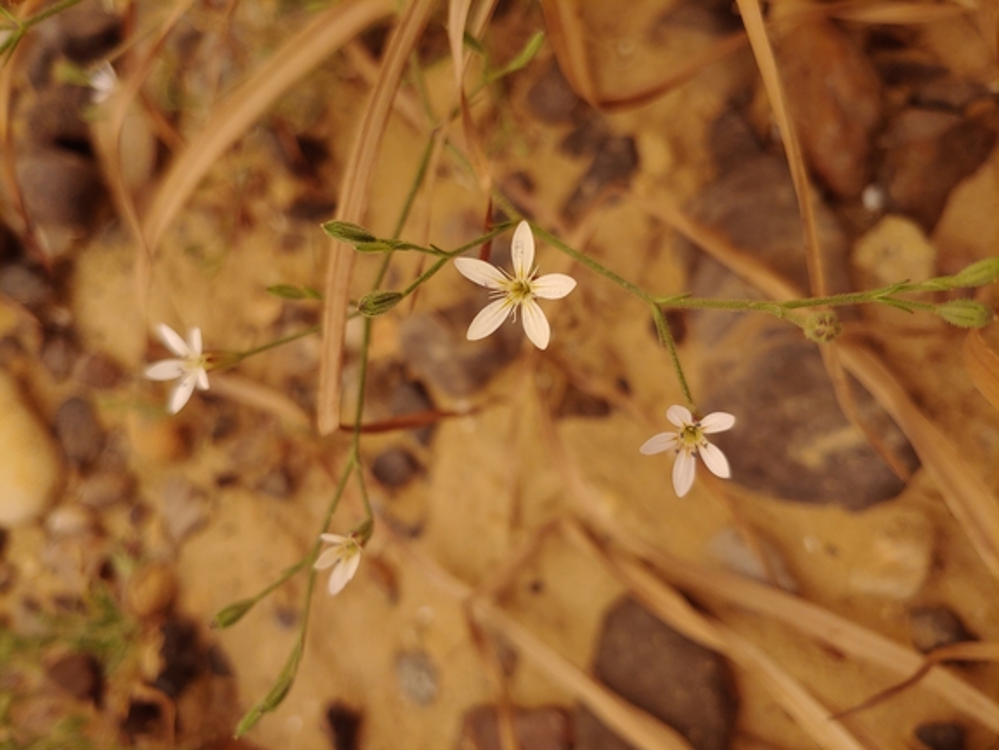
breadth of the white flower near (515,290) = 11 mm
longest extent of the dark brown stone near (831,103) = 22 mm
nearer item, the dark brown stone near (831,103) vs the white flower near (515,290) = the white flower
